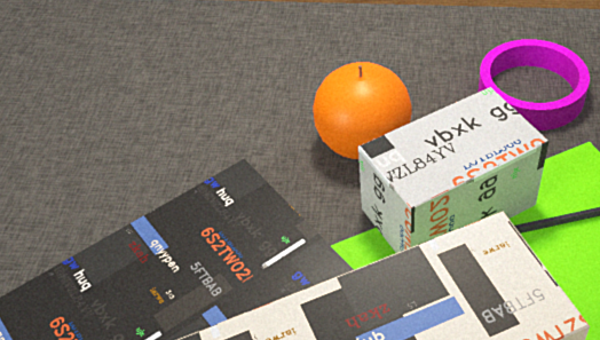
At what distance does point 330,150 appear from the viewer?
0.634 m

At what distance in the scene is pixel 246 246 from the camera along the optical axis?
0.543 m

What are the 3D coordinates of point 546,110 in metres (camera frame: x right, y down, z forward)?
(0.201, -0.049, 0.609)

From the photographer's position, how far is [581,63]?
0.642 metres

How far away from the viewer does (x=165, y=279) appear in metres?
0.531

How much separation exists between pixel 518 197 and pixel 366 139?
4.76 inches

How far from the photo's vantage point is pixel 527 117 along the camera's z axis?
2.027ft

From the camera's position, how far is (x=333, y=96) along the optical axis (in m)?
0.580

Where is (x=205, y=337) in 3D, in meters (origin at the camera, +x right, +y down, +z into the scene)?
(-0.034, 0.061, 0.283)

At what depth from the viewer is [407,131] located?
53.8cm

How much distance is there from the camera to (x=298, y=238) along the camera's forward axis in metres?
0.544
